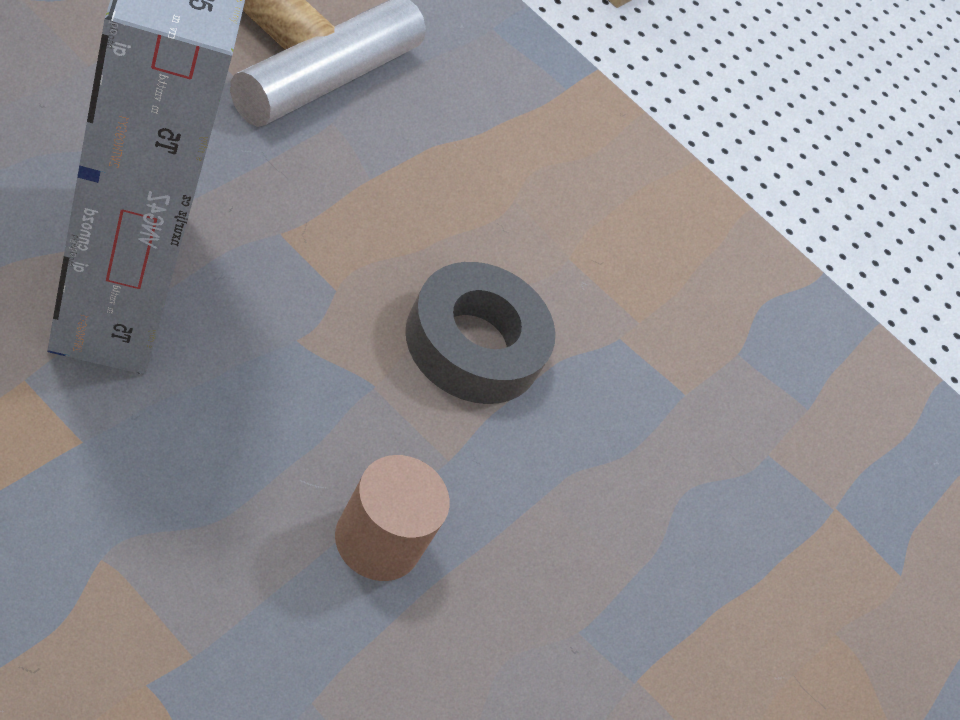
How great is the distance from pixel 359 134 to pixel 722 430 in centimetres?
22.5

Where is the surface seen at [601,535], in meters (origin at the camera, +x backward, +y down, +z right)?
(-0.603, 0.074, 0.051)

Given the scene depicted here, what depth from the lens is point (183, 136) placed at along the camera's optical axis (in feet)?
1.526

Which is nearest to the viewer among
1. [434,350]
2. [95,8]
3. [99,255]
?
[99,255]

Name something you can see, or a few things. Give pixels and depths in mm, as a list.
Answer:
- box (139, 173): 480 mm
- cylinder (391, 517): 530 mm

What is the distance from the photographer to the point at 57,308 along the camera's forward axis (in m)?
0.540

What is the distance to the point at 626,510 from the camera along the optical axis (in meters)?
0.615

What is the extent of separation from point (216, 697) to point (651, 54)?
60.44 inches

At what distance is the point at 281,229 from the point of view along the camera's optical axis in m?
0.640

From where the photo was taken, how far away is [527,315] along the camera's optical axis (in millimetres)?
634

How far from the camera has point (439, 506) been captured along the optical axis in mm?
539

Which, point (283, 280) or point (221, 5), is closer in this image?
point (221, 5)

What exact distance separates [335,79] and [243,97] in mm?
47

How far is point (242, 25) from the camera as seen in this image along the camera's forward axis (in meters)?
0.707

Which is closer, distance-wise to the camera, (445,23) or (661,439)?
(661,439)

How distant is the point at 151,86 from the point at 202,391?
163 millimetres

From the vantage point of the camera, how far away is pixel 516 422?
62.2 centimetres

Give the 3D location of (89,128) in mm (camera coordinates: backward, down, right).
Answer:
(-464, -76, -127)
